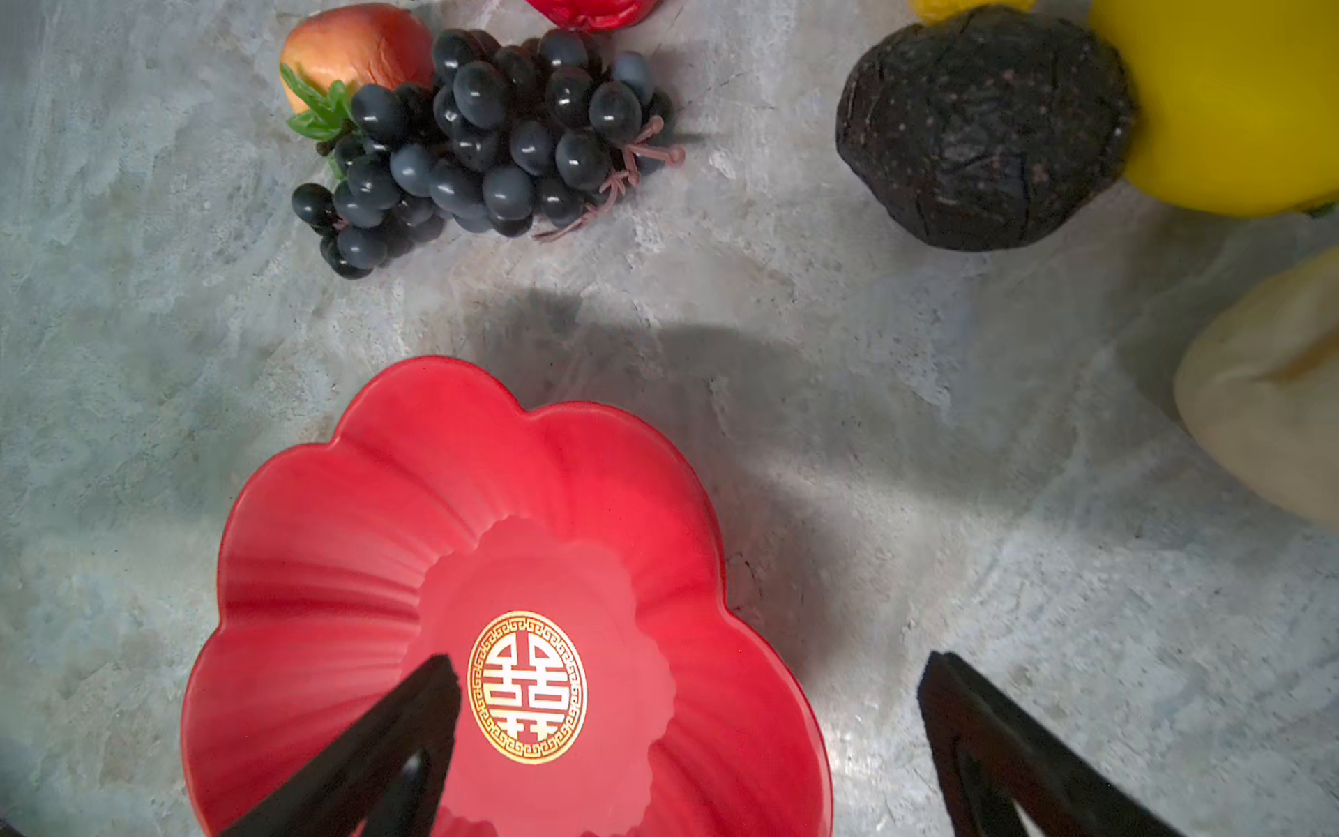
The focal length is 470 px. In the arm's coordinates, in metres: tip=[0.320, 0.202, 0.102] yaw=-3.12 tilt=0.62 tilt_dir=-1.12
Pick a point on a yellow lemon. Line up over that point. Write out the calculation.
Yellow lemon: at (1231, 102)
Going straight down, the gripper lands at: (726, 611)
Gap right in the image ≈ 0.126 m
Gap up in the image ≈ 0.122 m
Image right, in the arm's axes = (cos(yaw), sin(yaw)) = (cos(-3.12), sin(-3.12)) = (-1.000, -0.022)
Image up, in the arm's axes = (-sin(yaw), cos(yaw)) = (0.022, -1.000)
Move = gap right × image right + gap up × image up = 0.126 × (-1.000, -0.022) + 0.122 × (0.022, -1.000) = (-0.123, -0.125) m
Target = tip + move = (0.320, 0.202) + (-0.123, -0.125) = (0.197, 0.077) m
Distance to move = √((-0.123)² + (-0.125)²) = 0.175 m
Lined up already (within 0.02 m)? 0.175 ≥ 0.02, so no
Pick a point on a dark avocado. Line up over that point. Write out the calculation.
Dark avocado: at (978, 131)
Going straight down, the gripper lands at: (726, 611)
Gap right in the image ≈ 0.070 m
Gap up in the image ≈ 0.122 m
Image right, in the arm's axes = (cos(yaw), sin(yaw)) = (cos(-3.12), sin(-3.12)) = (-1.000, -0.022)
Image up, in the arm's axes = (-sin(yaw), cos(yaw)) = (0.022, -1.000)
Move = gap right × image right + gap up × image up = 0.070 × (-1.000, -0.022) + 0.122 × (0.022, -1.000) = (-0.067, -0.124) m
Target = tip + move = (0.320, 0.202) + (-0.067, -0.124) = (0.253, 0.078) m
Distance to move = √((-0.067)² + (-0.124)²) = 0.141 m
Lined up already (within 0.02 m)? 0.141 ≥ 0.02, so no
